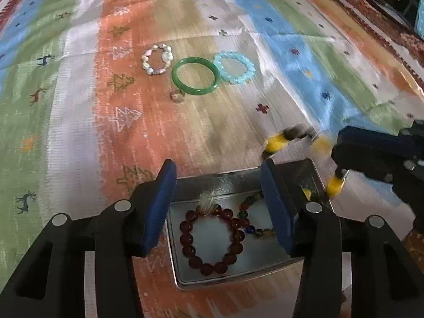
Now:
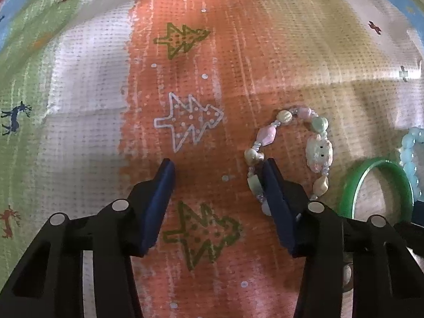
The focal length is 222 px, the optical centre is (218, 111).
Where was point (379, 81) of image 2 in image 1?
[204, 37]
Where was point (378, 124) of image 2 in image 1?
[199, 50]
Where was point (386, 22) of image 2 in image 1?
[225, 14]
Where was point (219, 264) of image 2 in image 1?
[126, 88]
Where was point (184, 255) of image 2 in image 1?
[114, 86]
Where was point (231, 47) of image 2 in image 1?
[137, 32]
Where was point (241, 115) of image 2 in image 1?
[138, 50]
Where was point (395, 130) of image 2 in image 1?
[210, 52]
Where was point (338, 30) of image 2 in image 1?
[188, 21]
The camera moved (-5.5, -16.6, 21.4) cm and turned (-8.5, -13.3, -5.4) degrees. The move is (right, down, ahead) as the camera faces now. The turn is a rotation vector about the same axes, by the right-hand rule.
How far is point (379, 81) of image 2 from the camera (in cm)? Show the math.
Same point in image 1: (204, 37)
Lens distortion: too large to triangulate
Estimated depth ~ 14.6 cm
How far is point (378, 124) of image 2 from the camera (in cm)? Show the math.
Same point in image 1: (199, 50)
Lens distortion: too large to triangulate
Estimated depth ~ 13.2 cm
